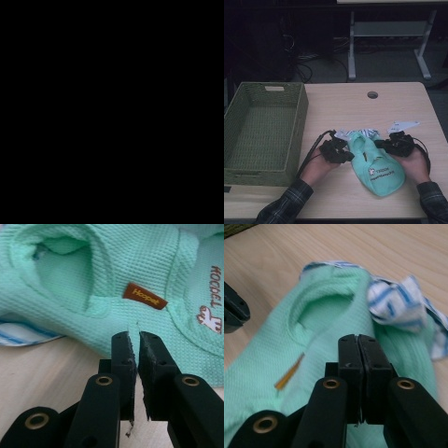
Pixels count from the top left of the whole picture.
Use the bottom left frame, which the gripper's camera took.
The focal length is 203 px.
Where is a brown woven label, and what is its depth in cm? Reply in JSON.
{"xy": [145, 297], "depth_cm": 13.2}
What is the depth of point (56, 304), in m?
0.100
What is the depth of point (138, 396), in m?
0.117
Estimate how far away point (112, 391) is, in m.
0.065
